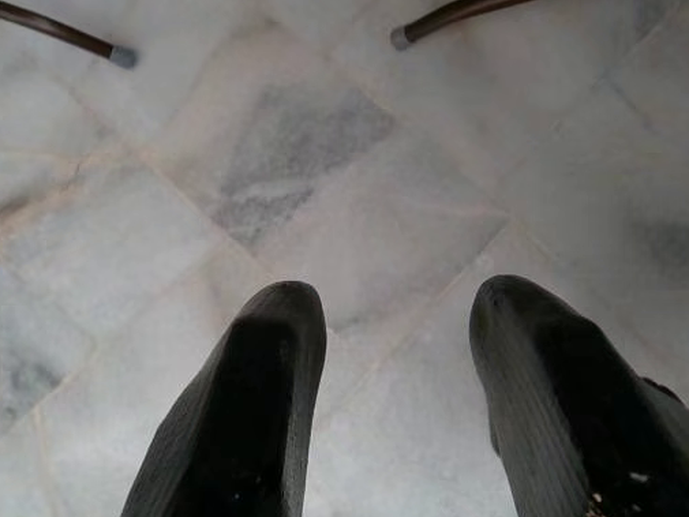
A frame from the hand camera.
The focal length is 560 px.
[request] From where this photo was taken, how far away is the floor at pixel x=298, y=154?
A. 740 mm
B. 1211 mm
[reply] A. 740 mm
[request] How much distance separates the camera from the point at x=191, y=179?
A. 770 mm
B. 2010 mm
C. 1244 mm
[reply] A. 770 mm
[request] Which is further into the scene, the point at x=201, y=319 or the point at x=319, y=349?
A. the point at x=319, y=349
B. the point at x=201, y=319
[reply] B. the point at x=201, y=319
[request] Distance between the floor at pixel x=298, y=154 and the point at x=319, y=349 please
A. 110 mm
B. 364 mm
C. 200 mm
D. 663 mm
[reply] D. 663 mm
[request] how far away is the point at x=441, y=221 from the point at x=100, y=328
A. 489 mm
B. 231 mm
[reply] A. 489 mm
[request] Along the viewing direction, how far away is the point at x=130, y=273?
A. 777 mm
B. 1218 mm
[reply] A. 777 mm
[request] depth of the point at x=441, y=221
A. 692 mm
B. 1058 mm
[reply] A. 692 mm
